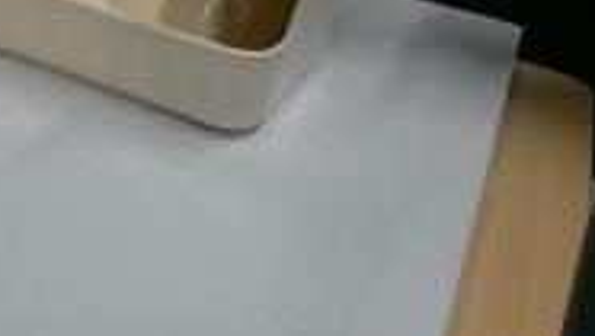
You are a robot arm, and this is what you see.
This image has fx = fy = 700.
How far is the surface at x=183, y=171 from where the picture was taken? No need to be exact.
About 324 mm.
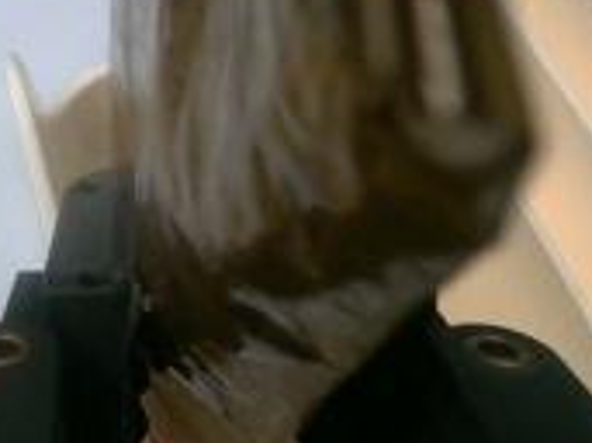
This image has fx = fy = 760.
How far is the surface at x=5, y=233 from where the picture was taken? No need to be exact.
About 209 mm.
